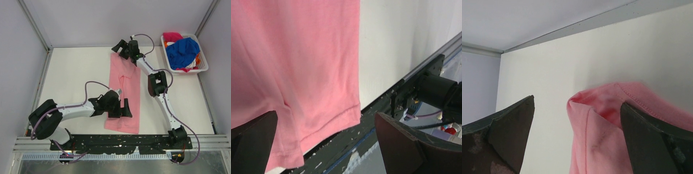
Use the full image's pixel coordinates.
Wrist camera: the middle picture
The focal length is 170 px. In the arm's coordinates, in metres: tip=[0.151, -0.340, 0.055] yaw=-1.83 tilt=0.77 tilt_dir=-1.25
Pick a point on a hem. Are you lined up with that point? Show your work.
Hem: pixel (326, 121)
Spot straight below the gripper: (298, 97)
Gap right in the picture ≈ 0.038 m
Gap up in the picture ≈ -0.050 m
Picture right, in the arm's axes = (cos(yaw), sin(yaw)) = (cos(-1.83), sin(-1.83)) = (-0.256, -0.967)
Picture up, in the arm's axes = (-sin(yaw), cos(yaw)) = (0.967, -0.256)
Move = gap right × picture right + gap up × picture up = 0.038 × (-0.256, -0.967) + (-0.050) × (0.967, -0.256) = (-0.058, -0.024) m
Target = tip + move = (0.151, -0.340) + (-0.058, -0.024) = (0.093, -0.364) m
Length of the move = √((-0.058)² + (-0.024)²) = 0.063 m
Lined up (within 0.02 m)? 0.063 ≥ 0.02, so no
